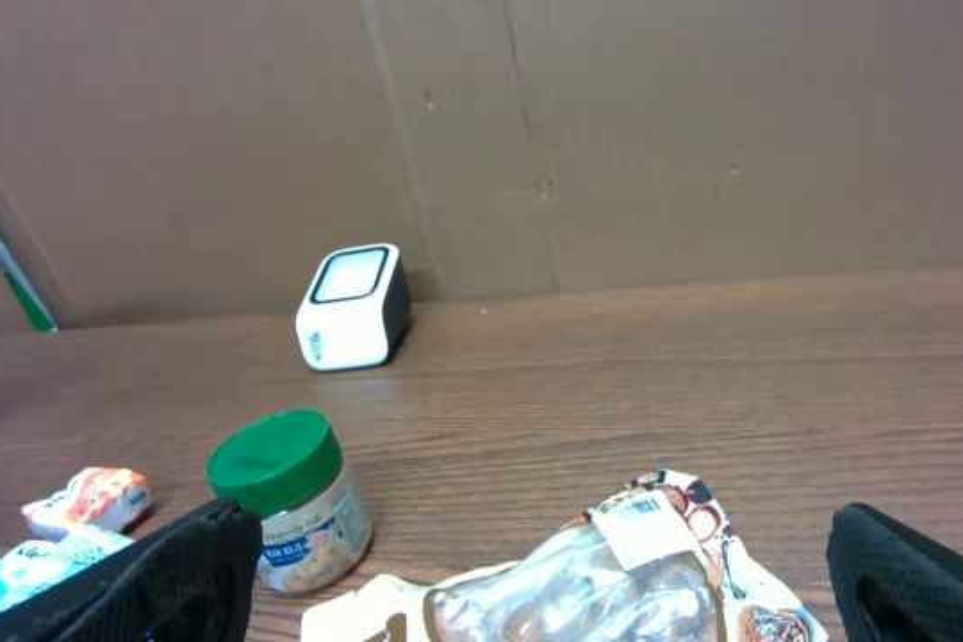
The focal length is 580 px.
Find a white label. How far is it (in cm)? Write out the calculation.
Pixel: (644, 528)
Edges: (611, 547), (680, 515)
Size in the image = sqrt((680 - 611)**2 + (547 - 515)**2) = 76 px
Real size ~ 3.8 cm
Distance from the camera = focal length * real size / size in the image = 580 * 3.8 / 76 = 29.0 cm
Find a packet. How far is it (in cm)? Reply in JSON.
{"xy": [644, 573], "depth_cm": 26.1}
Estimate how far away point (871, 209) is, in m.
0.542
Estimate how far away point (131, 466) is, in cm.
47.8
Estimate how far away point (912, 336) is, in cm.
45.4
